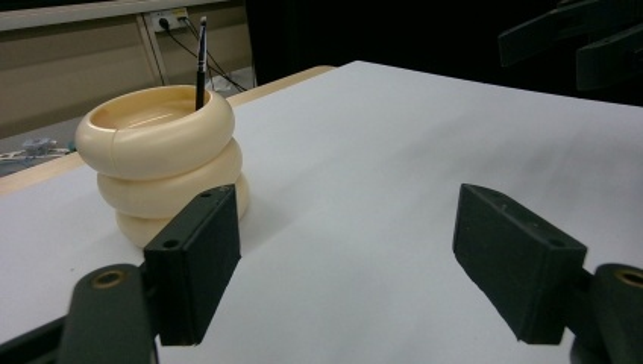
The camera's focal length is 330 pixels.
Operator: Estimate how far from the lens the holder at 164,163 is.
Robot: 199 mm
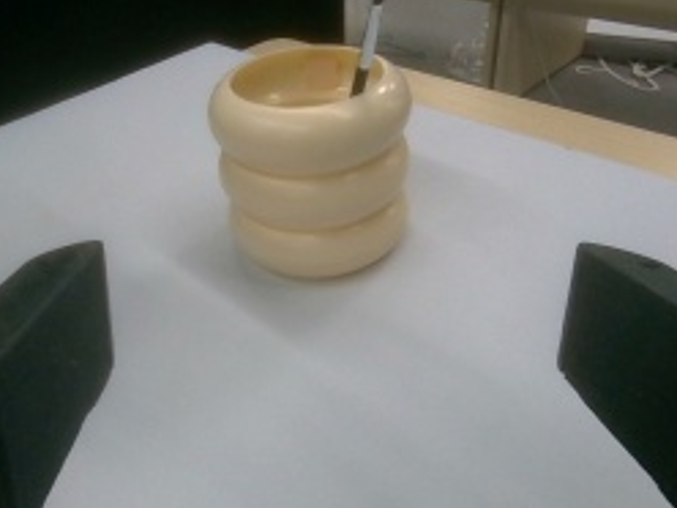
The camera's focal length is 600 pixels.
Operator: Estimate how far from the lens the cup at 312,159 is.
Robot: 271 mm
